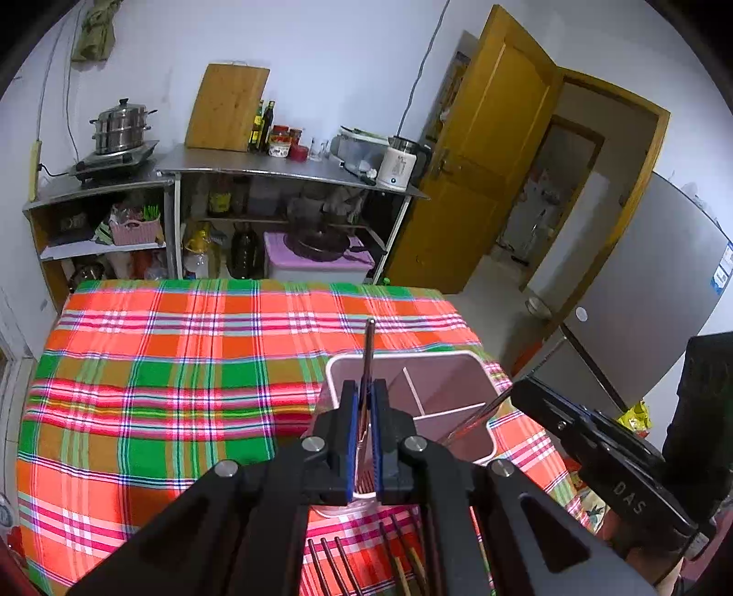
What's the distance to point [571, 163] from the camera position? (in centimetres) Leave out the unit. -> 224.7
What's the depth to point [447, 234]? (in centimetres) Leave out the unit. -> 161.5
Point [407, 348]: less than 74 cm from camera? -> yes
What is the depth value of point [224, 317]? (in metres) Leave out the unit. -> 0.375
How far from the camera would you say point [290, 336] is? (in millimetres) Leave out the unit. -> 384
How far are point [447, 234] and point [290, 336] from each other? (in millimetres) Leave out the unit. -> 1475
